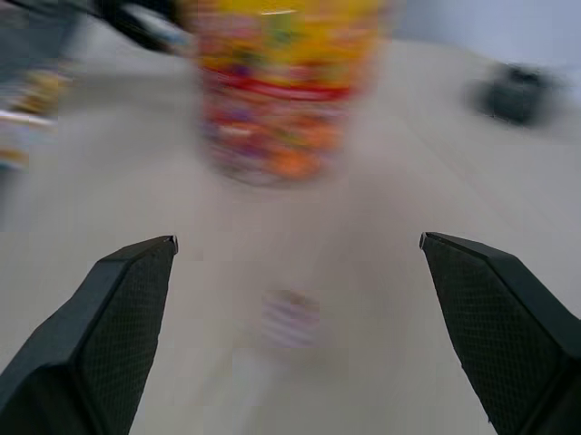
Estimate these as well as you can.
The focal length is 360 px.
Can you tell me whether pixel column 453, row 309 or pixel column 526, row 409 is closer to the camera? pixel column 526, row 409
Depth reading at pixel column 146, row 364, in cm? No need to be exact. 8 cm
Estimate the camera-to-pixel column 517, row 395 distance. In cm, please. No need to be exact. 6 cm
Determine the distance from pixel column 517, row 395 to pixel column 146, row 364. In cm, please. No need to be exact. 7 cm
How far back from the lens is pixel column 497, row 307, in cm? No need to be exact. 7 cm
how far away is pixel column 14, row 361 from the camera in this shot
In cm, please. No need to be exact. 6 cm
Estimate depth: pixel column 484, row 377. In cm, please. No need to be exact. 7 cm
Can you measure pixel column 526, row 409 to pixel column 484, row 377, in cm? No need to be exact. 1 cm
